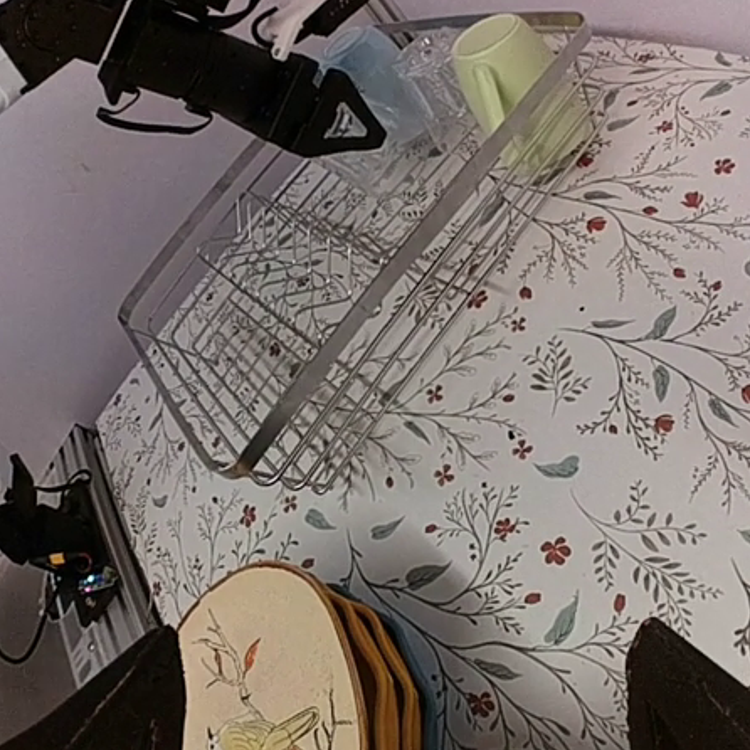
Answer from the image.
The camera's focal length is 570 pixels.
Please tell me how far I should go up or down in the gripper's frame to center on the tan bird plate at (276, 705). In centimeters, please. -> For the arm to point straight at the tan bird plate at (276, 705), its up/down shift in the gripper's own frame is 20.3cm down.
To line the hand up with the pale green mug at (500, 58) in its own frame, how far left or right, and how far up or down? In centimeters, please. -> The alignment correction needed for the pale green mug at (500, 58) in the gripper frame is 7.1cm to the right and 12.9cm up.
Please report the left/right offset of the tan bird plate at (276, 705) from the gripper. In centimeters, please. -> Measured sideways from the fingers, the position of the tan bird plate at (276, 705) is 6.8cm to the left.
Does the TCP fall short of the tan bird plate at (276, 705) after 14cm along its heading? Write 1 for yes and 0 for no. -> 0
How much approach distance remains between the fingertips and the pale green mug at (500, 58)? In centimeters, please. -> Counting only the direction the gripper points, the pale green mug at (500, 58) is ahead of the jaw tips by 33.8cm.
